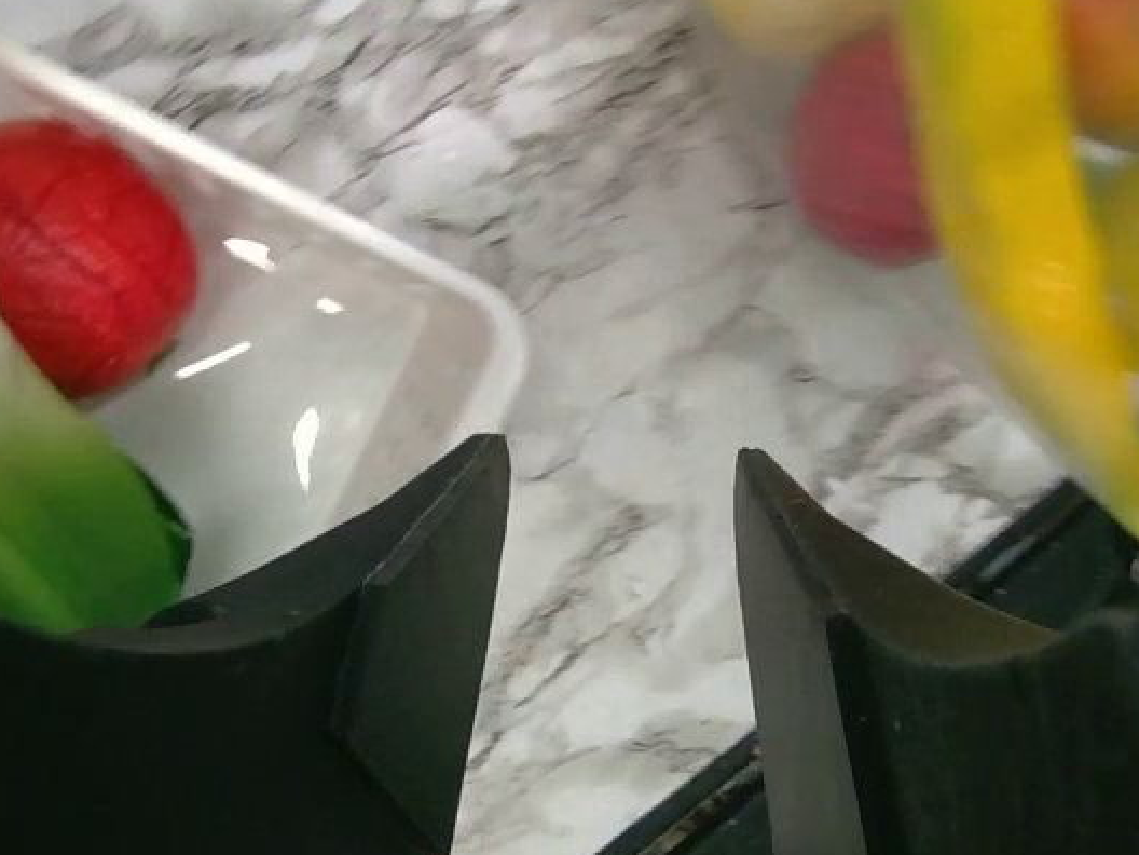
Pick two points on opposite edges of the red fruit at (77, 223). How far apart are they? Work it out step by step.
Real size ≈ 6.3 cm
Opposite edges: (44, 122), (129, 378)
Size in pixels = sqrt((129 - 44)^2 + (378 - 122)^2) = 270 px
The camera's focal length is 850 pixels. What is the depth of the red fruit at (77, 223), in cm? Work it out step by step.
Depth = focal length * real size / size in pixels = 850 * 6.3 / 270 = 19.8 cm
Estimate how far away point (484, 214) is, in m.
0.29
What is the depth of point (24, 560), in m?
0.17
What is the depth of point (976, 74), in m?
0.19
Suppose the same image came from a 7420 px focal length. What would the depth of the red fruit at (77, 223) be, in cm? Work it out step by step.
Depth = focal length * real size / size in pixels = 7420 * 6.3 / 270 = 173.1 cm
